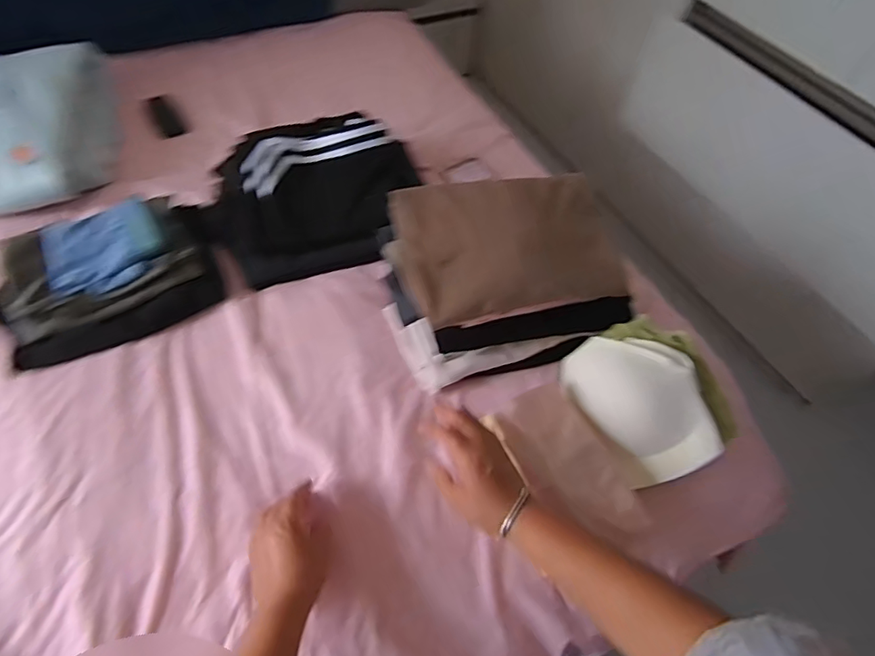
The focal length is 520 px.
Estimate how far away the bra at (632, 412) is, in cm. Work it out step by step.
Edge pixels: (591, 337), (689, 473)
Actual span ~ 20.2 cm
Span in the image = sqrt((689 - 591)**2 + (473 - 337)**2) = 168 px
Distance from the camera = focal length * actual span / span in the image = 520 * 20.2 / 168 = 62.5 cm
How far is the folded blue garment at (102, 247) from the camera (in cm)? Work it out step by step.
Edge pixels: (45, 274), (164, 233)
Actual span ~ 17.5 cm
Span in the image = sqrt((164 - 45)**2 + (274 - 233)**2) = 126 px
Distance from the camera = focal length * actual span / span in the image = 520 * 17.5 / 126 = 72.2 cm
